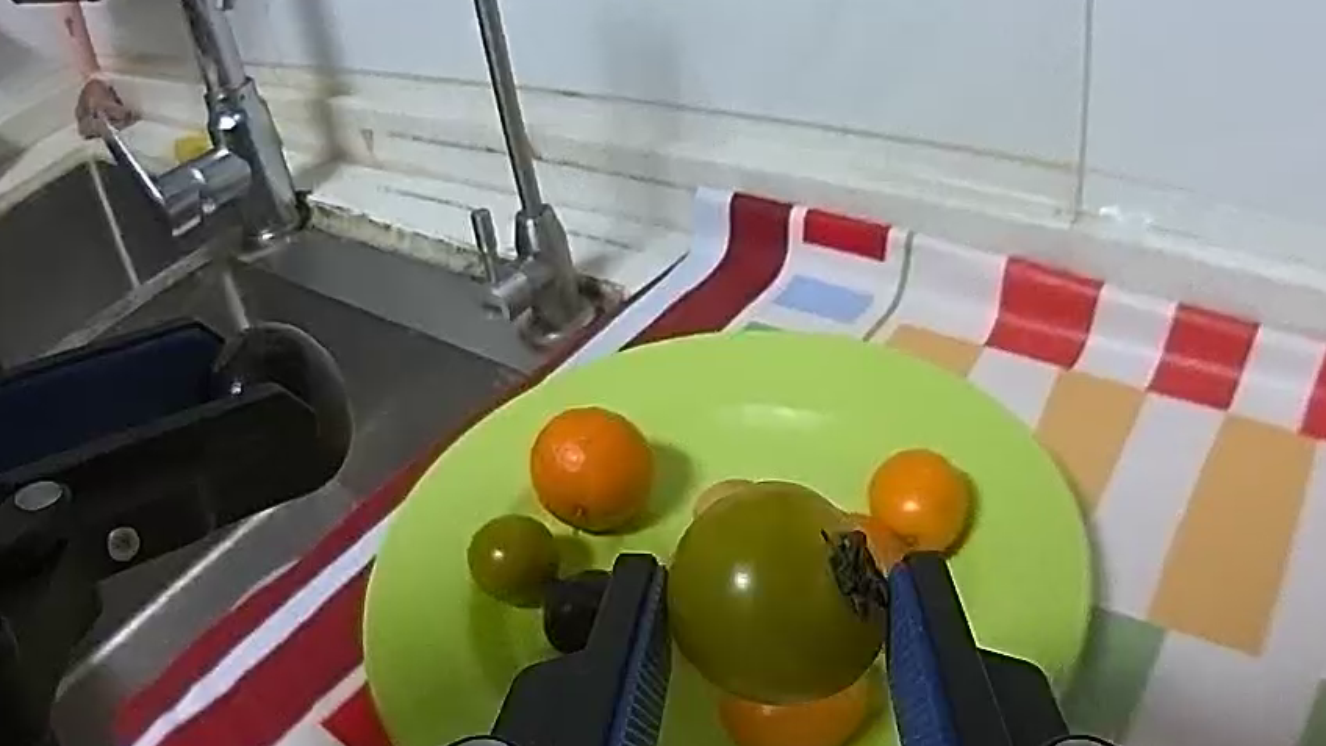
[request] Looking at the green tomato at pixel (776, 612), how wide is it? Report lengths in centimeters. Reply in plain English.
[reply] Probably around 2.7 cm.
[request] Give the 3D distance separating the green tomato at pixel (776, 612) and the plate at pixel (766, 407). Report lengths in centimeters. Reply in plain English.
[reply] Looks like 23.8 cm.
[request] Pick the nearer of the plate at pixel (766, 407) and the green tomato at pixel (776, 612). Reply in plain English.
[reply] The green tomato is nearer.
